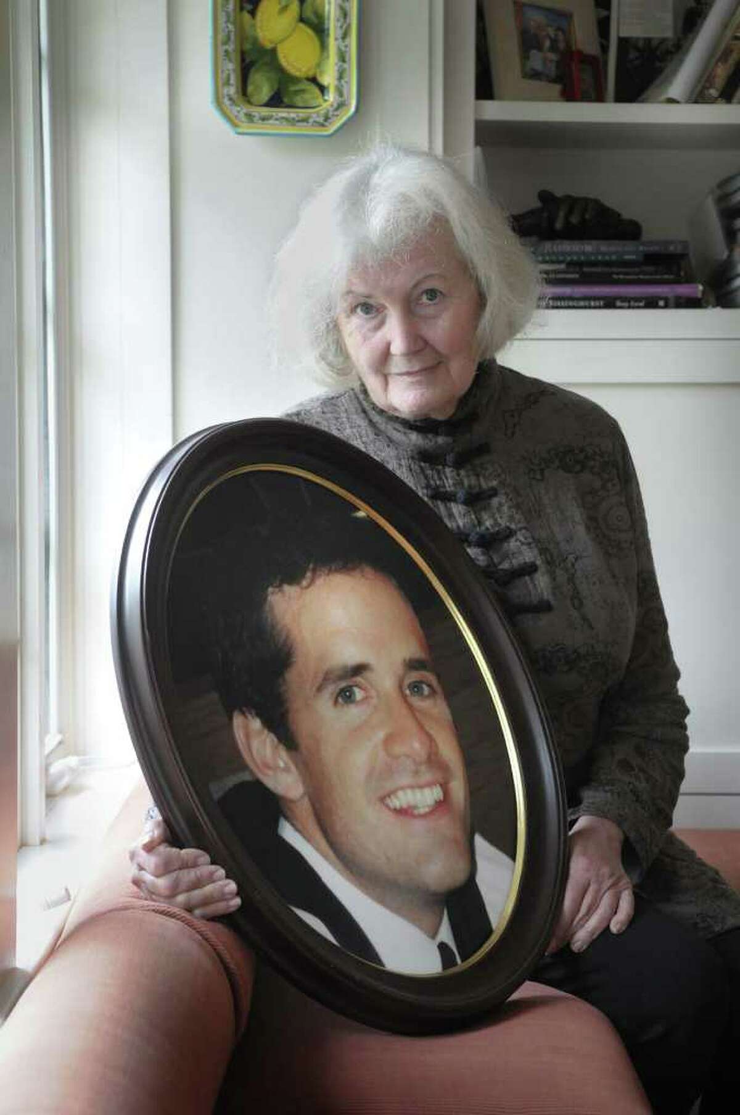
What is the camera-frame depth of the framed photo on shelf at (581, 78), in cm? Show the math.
Opposite edges: (579, 49), (579, 102)
Physical span across the line of sight ≈ 11.3 cm
Span in the image = 102 − 49 = 53 px
Focal length ≈ 1220 px
Distance = focal length × physical span / span in the image = 1220 × 11.3 / 53 = 260.1 cm
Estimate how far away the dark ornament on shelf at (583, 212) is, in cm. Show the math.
Opposite edges: (510, 221), (638, 222)
Physical span across the line of sight ≈ 26.7 cm
Span in the image = √((638 − 510)² + (222 − 221)²) = 128 px
Distance = focal length × physical span / span in the image = 1220 × 26.7 / 128 = 254.5 cm
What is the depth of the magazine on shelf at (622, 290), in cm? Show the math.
Opposite edges: (542, 290), (702, 290)
Physical span across the line of sight ≈ 32.5 cm
Span in the image = 702 − 542 = 160 px
Distance = focal length × physical span / span in the image = 1220 × 32.5 / 160 = 247.8 cm
